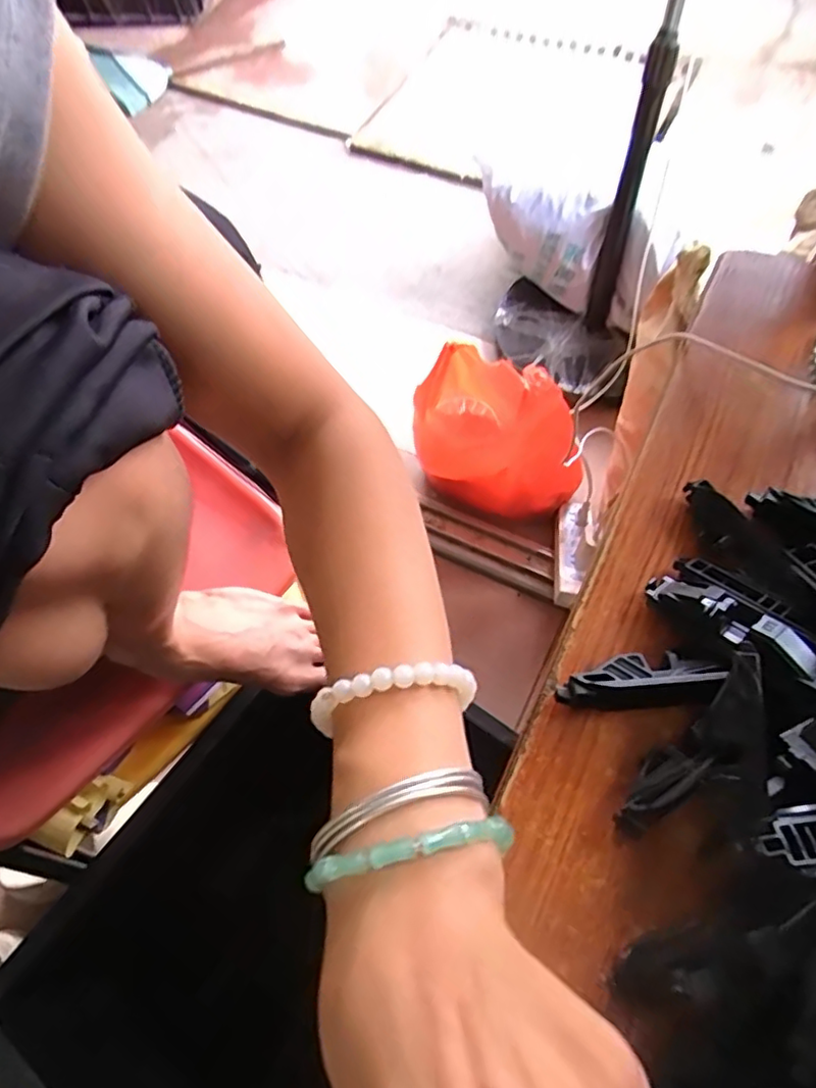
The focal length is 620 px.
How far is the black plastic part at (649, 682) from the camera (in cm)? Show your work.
Edges: (558, 688), (726, 677)
Real span ~ 7.0 cm
Apparent span = sqrt((726 - 558)**2 + (688 - 677)**2) = 168 px
Distance from the camera = focal length * real span / apparent span = 620 * 7.0 / 168 = 25.8 cm
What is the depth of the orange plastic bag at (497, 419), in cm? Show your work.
Edges: (502, 359), (502, 517)
Real span ~ 23.1 cm
Apparent span = 517 - 359 = 158 px
Distance from the camera = focal length * real span / apparent span = 620 * 23.1 / 158 = 90.6 cm
